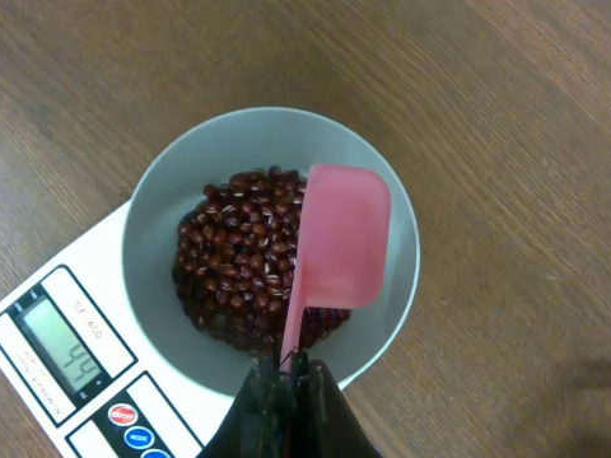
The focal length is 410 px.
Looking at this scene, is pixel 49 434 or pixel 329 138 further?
pixel 49 434

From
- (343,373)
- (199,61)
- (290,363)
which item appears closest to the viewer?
(290,363)

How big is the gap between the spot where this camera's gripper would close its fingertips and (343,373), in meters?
0.077

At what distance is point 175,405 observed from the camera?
0.693 feet

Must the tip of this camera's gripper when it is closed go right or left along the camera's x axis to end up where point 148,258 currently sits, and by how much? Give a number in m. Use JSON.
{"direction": "left", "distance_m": 0.066}

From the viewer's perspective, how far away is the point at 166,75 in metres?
0.269

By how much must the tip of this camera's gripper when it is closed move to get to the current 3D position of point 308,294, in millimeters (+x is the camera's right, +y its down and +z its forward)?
(3, -17, 18)

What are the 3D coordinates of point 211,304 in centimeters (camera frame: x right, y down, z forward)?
(-4.4, 3.6, 19.4)

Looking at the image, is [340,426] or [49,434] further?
[49,434]

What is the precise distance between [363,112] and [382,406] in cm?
18.3

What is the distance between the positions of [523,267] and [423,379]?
0.095m

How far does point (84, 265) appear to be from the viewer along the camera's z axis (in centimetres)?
22.0

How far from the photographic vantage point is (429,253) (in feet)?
0.848

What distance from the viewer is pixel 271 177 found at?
0.699ft

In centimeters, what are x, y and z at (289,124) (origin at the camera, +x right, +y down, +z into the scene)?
(-0.7, -4.6, 18.1)

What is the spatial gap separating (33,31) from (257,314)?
0.800 feet

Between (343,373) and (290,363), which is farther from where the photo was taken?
(343,373)

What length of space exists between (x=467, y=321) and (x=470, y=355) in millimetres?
20

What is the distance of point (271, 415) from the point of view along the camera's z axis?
0.216 feet

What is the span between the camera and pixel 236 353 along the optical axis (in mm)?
192

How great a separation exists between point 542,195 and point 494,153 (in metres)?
0.041

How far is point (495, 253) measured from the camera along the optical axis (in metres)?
0.262

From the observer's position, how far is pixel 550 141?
0.279 m

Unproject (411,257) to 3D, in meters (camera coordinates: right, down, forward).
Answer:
(0.045, 0.012, 0.177)

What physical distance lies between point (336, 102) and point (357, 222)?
0.593 ft

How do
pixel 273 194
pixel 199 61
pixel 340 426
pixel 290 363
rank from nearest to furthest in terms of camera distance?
pixel 340 426
pixel 290 363
pixel 273 194
pixel 199 61

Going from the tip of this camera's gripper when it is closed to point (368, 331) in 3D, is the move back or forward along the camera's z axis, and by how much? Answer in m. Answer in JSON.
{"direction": "forward", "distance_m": 0.087}
